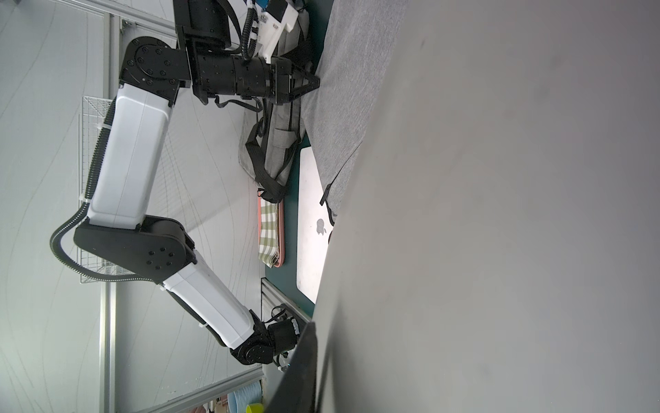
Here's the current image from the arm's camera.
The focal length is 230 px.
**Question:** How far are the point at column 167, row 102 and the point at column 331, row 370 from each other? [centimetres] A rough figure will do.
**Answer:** 37 cm

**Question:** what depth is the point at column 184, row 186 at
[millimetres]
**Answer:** 688 mm

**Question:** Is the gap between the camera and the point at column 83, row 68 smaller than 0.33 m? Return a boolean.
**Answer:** false

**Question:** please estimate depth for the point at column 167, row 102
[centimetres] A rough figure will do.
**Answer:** 31 cm

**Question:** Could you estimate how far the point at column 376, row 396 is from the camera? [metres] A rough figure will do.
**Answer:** 0.08 m

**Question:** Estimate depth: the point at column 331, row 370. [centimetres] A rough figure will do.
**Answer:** 8 cm

